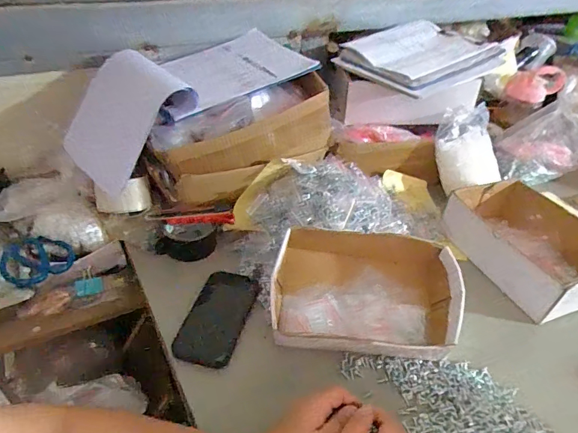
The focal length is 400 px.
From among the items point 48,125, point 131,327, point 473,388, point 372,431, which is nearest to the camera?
point 372,431

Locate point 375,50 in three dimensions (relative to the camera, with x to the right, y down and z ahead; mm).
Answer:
(210, -404, 984)

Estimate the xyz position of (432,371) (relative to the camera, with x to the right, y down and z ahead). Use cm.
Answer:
(19.4, 20.9, 52.9)

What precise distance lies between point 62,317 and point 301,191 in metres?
0.47

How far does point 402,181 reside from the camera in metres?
0.90

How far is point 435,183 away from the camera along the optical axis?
36.63 inches

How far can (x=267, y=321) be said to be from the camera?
23.04 inches

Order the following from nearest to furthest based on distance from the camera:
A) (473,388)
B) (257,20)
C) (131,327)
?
(473,388) < (131,327) < (257,20)

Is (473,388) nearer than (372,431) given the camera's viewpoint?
No

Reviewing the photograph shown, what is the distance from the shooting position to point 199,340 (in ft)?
1.84

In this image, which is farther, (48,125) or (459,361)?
(48,125)

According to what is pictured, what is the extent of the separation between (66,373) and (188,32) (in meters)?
0.73

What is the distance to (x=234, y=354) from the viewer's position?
54.3cm

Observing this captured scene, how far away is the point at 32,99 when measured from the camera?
29.93 inches

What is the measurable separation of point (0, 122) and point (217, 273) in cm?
50.9

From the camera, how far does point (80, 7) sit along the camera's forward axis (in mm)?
748

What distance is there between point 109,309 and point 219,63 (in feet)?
1.72

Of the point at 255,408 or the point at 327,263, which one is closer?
the point at 255,408

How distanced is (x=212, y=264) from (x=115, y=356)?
251 millimetres

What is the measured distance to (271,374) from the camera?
0.53m

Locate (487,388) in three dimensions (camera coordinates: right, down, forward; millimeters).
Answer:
(257, 223, 508)

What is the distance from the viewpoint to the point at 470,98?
906mm

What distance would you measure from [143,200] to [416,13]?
98.3 centimetres
